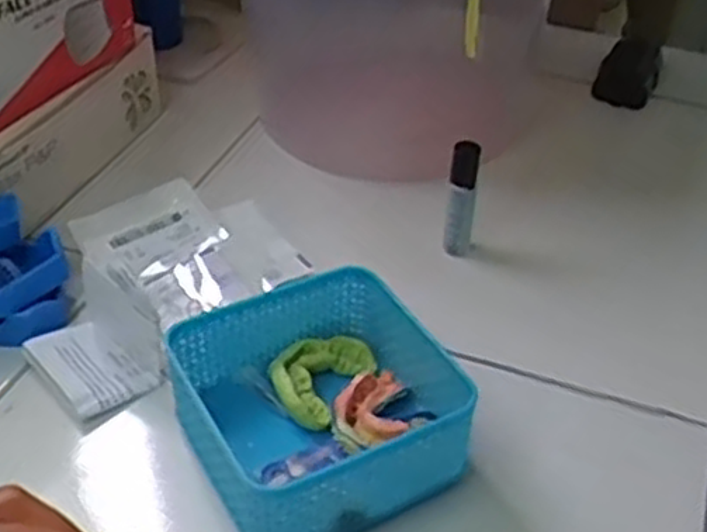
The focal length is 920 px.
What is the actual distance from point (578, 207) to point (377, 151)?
219 millimetres

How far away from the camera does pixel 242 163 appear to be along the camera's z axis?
0.778 m

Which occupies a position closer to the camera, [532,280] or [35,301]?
[35,301]

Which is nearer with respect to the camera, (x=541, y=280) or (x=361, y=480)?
(x=361, y=480)

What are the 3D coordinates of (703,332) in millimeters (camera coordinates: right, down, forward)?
(255, 49, 661)

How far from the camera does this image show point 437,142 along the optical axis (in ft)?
2.662

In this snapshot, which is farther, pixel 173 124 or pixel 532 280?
pixel 173 124

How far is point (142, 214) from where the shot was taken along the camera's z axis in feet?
2.090

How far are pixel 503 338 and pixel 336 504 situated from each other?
0.940 feet

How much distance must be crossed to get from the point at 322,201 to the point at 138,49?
0.187 meters

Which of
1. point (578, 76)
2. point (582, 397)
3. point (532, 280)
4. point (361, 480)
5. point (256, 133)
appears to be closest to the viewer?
point (361, 480)

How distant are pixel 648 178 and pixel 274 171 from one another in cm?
32.8

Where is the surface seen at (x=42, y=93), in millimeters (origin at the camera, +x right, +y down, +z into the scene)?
(-209, -116, 631)

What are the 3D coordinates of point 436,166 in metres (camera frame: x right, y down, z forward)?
(0.074, -0.089, 0.822)

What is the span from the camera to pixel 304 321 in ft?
1.808

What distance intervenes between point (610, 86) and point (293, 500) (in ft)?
1.877

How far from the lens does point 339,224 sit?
72.5 centimetres

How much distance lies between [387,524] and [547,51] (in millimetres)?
530

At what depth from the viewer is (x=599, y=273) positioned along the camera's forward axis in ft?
2.213

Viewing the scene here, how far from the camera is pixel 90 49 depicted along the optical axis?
2.194 ft

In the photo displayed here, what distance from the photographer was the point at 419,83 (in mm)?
798

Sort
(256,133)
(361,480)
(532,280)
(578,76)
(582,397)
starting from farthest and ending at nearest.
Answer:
(578,76), (256,133), (532,280), (582,397), (361,480)

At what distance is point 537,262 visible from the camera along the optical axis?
667 millimetres
